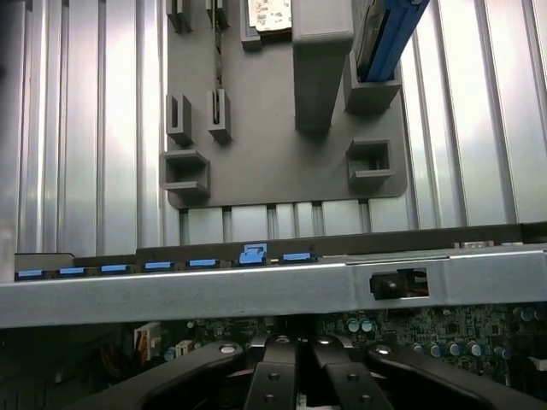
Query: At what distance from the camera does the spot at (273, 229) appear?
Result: 11.5 inches
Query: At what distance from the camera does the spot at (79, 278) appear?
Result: 5.1 inches
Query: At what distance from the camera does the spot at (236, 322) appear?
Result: 10.5 inches
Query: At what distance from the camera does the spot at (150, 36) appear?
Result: 12.9 inches
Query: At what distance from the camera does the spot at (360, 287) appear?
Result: 4.7 inches
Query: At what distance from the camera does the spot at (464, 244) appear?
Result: 9.7 inches
